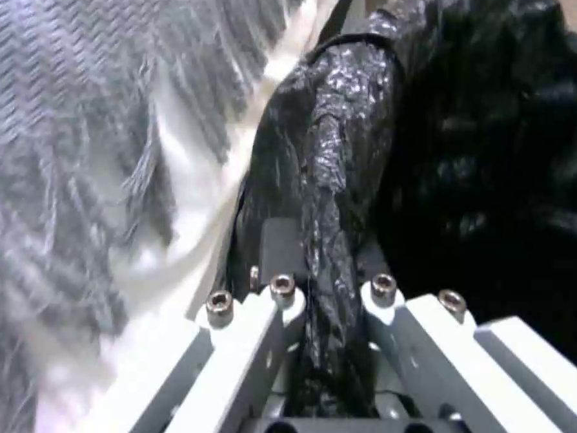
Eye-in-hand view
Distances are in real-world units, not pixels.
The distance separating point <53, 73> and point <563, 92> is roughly 27.6 centimeters.
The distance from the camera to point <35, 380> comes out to 15.3 centimeters.
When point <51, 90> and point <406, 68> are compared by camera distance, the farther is point <51, 90>.
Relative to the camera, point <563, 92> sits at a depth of 15.9 centimeters.
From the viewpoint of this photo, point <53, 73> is 17.5 centimeters away.
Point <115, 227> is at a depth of 19.2 centimeters.
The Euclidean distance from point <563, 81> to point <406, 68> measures 9.2 centimeters.
